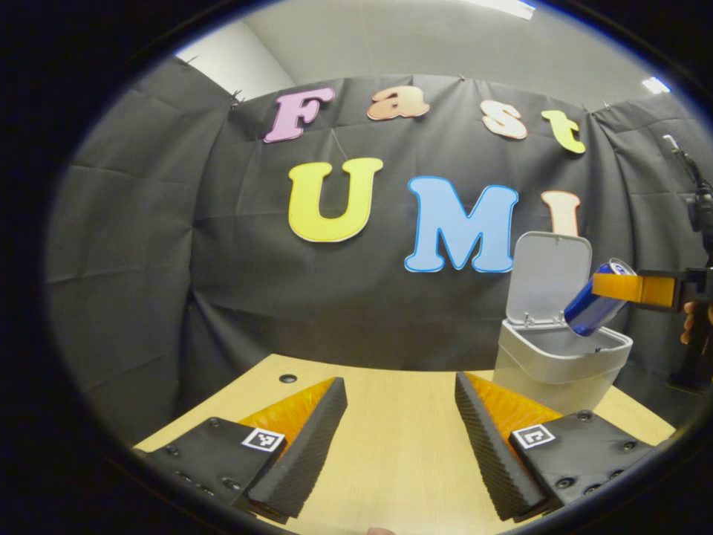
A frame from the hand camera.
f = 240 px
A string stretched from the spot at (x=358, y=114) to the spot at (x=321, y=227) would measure 0.59 m.
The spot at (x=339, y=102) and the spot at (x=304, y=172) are 0.45 m apart.
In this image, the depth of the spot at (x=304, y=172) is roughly 0.84 m.
